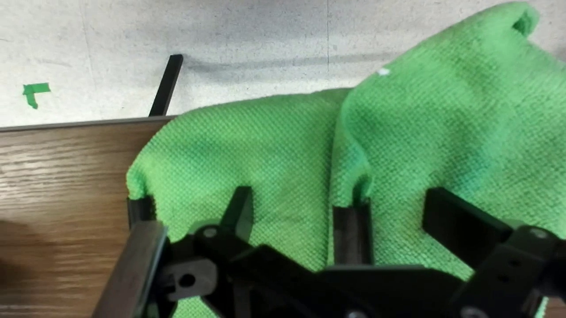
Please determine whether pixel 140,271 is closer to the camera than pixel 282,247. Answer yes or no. yes
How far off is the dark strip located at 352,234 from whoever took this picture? 5.6 in
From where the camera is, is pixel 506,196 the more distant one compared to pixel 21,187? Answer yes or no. no
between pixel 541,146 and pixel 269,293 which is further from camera pixel 541,146
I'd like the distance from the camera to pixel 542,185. 5.6 in
